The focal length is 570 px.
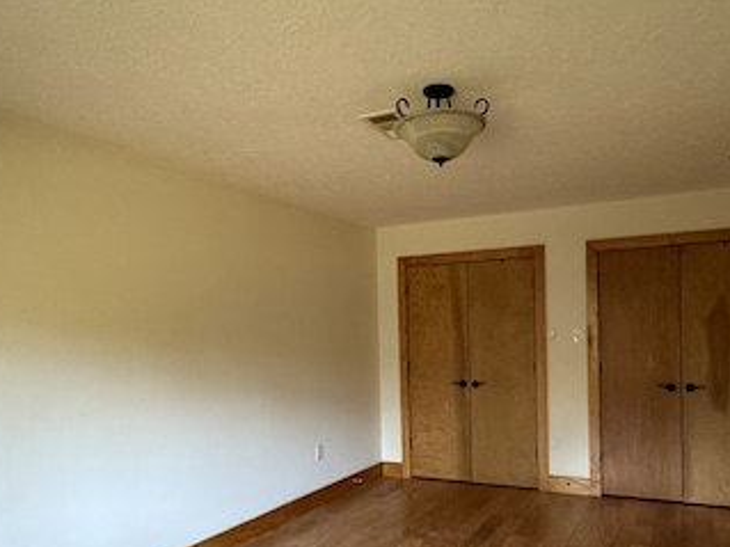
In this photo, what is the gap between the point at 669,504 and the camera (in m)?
3.85

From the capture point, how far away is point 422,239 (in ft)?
16.9

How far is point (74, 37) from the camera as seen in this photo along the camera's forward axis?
199 cm

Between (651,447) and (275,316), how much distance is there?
2951 mm

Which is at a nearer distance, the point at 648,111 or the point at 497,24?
the point at 497,24

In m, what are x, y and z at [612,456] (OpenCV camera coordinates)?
(1.94, 1.44, 4.14)

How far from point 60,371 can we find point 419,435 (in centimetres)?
319

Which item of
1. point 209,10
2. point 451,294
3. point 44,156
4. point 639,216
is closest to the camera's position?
point 209,10

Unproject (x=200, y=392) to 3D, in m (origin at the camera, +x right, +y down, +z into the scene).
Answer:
(-0.96, 0.73, 3.39)

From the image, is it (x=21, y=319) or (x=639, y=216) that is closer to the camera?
(x=21, y=319)

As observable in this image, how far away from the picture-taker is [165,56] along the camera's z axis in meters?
2.10

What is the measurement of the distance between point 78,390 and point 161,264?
812 millimetres

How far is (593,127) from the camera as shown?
2.74 meters

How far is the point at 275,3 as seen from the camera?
178cm

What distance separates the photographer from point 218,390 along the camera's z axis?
138 inches

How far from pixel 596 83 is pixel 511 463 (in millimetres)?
3313

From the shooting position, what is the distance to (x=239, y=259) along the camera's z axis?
12.4ft

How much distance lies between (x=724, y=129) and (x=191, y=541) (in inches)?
141

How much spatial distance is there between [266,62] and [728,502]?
408 cm

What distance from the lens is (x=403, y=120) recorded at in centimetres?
224

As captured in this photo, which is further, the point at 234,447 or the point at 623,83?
the point at 234,447

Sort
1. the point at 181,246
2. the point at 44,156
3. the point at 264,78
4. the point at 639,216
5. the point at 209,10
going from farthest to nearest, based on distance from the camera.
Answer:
1. the point at 639,216
2. the point at 181,246
3. the point at 44,156
4. the point at 264,78
5. the point at 209,10

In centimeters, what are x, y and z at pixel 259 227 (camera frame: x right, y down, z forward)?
(-69, -27, 398)
